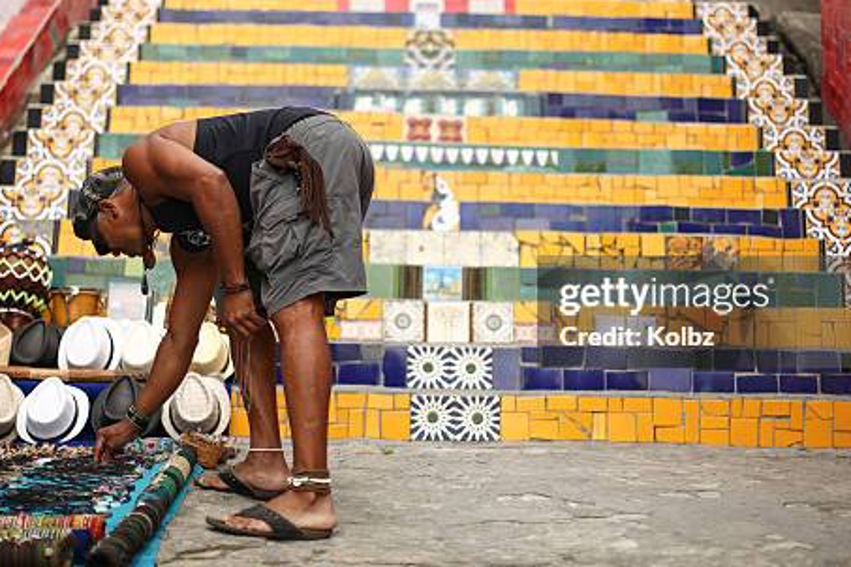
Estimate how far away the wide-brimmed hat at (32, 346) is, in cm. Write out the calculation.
Opposite edges: (11, 343), (59, 343)
Real size ≈ 15.6 cm
Size in the image = 59 − 11 = 48 px
Focal length ≈ 1240 px
Distance = focal length × real size ÷ size in the image = 1240 × 15.6 ÷ 48 = 403.0 cm
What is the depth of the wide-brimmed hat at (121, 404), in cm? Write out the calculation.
Opposite edges: (91, 412), (159, 412)
Real size ≈ 20.6 cm
Size in the image = 159 − 91 = 68 px
Distance = focal length × real size ÷ size in the image = 1240 × 20.6 ÷ 68 = 375.6 cm
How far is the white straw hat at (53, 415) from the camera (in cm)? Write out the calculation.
Opposite edges: (18, 410), (90, 410)
Real size ≈ 21.4 cm
Size in the image = 90 − 18 = 72 px
Distance = focal length × real size ÷ size in the image = 1240 × 21.4 ÷ 72 = 368.6 cm
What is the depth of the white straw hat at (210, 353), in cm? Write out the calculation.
Opposite edges: (213, 322), (200, 374)
Real size ≈ 17.4 cm
Size in the image = √((213 − 200)² + (374 − 322)²) = 54 px
Distance = focal length × real size ÷ size in the image = 1240 × 17.4 ÷ 54 = 399.6 cm
